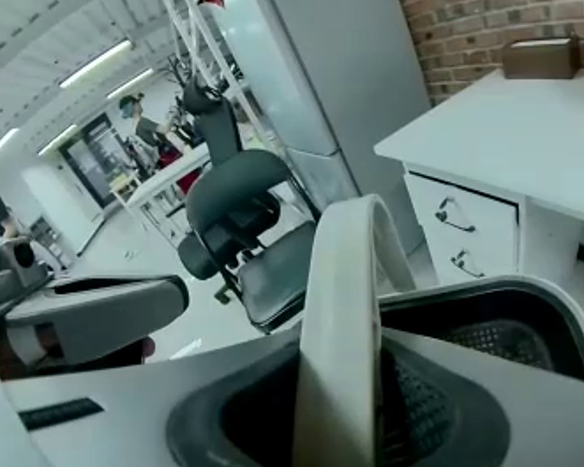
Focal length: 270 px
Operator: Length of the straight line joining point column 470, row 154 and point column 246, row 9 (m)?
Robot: 0.782 metres
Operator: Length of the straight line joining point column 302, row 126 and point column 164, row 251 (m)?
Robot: 2.525 metres
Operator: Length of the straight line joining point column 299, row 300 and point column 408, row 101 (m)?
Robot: 0.856 metres
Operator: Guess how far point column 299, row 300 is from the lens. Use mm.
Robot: 849 millimetres
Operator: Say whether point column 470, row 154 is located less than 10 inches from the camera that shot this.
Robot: no
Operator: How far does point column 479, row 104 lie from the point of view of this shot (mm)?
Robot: 509 millimetres
